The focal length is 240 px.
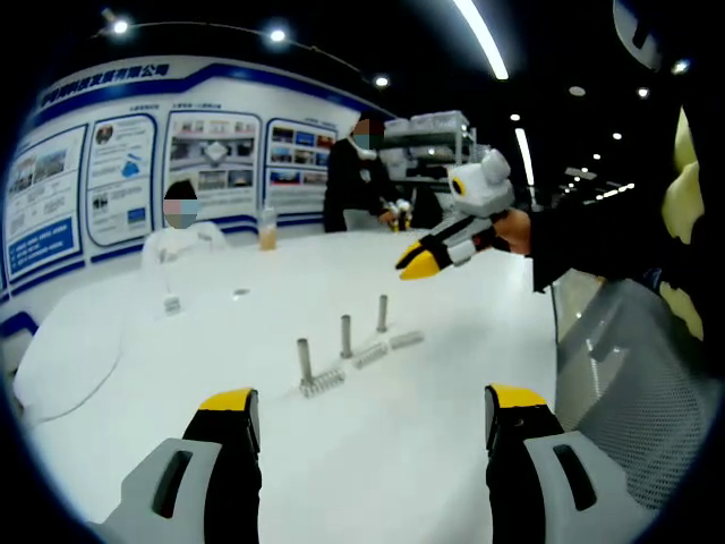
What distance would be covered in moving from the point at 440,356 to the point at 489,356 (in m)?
0.08

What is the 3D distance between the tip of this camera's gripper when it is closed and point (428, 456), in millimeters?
116

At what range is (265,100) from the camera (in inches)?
68.86

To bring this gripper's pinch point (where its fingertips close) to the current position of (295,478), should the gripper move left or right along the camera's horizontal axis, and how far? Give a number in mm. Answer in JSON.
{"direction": "left", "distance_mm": 61}

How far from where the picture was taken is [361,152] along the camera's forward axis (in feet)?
4.67

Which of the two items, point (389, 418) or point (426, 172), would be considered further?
point (426, 172)

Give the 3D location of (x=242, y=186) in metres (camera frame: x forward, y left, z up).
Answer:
(1.921, 1.174, 0.862)

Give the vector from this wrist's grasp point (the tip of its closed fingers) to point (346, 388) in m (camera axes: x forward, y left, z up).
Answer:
(0.132, 0.028, -0.064)

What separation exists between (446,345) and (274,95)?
2680mm

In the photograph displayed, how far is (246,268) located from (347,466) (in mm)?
661

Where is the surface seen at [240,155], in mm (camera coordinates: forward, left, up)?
(1798, 1184, 1139)

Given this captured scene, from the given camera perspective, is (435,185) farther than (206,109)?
Yes

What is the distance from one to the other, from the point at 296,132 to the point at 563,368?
2.76 m

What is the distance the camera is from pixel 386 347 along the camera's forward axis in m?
0.33

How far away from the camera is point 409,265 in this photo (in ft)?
0.96

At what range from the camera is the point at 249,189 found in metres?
1.99

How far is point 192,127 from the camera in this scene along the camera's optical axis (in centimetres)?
132.8

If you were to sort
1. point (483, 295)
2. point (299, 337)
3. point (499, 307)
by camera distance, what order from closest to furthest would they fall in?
point (299, 337) → point (499, 307) → point (483, 295)

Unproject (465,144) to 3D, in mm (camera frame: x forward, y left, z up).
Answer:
(2354, -1147, 1579)

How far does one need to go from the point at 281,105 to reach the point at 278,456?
2737 millimetres

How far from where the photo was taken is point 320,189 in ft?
8.59

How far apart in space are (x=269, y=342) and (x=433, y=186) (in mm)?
2540

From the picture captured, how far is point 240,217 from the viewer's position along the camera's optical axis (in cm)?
199.8

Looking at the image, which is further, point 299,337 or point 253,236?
point 253,236

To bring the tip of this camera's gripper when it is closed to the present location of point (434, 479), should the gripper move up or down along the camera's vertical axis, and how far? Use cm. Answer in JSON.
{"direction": "down", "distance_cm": 10.3}

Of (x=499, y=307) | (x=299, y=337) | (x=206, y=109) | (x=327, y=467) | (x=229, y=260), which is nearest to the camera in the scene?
(x=327, y=467)

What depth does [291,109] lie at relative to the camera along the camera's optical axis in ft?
6.56
